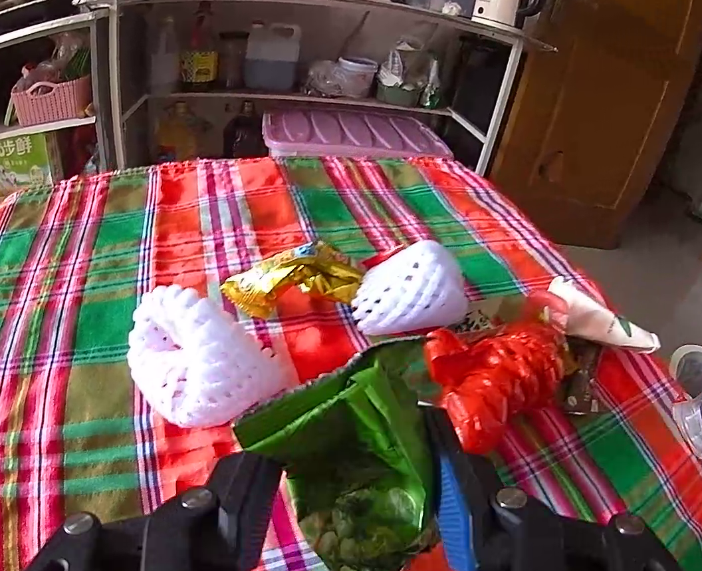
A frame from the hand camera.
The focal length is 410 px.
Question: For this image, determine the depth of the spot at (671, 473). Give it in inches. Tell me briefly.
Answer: The spot at (671, 473) appears at a camera distance of 7.8 inches.

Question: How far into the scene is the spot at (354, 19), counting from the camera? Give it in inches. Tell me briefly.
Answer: The camera sees the spot at (354, 19) at a depth of 45.7 inches.

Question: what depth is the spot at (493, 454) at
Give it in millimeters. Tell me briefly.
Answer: The spot at (493, 454) sits 203 millimeters from the camera.

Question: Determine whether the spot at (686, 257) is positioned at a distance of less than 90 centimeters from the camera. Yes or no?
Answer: no

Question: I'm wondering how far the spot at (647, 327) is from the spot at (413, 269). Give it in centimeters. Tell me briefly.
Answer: The distance separating the spot at (413, 269) and the spot at (647, 327) is roughly 147.5 centimeters.

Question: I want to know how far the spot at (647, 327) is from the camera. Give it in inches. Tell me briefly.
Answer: From the viewpoint of this photo, the spot at (647, 327) is 48.0 inches away.

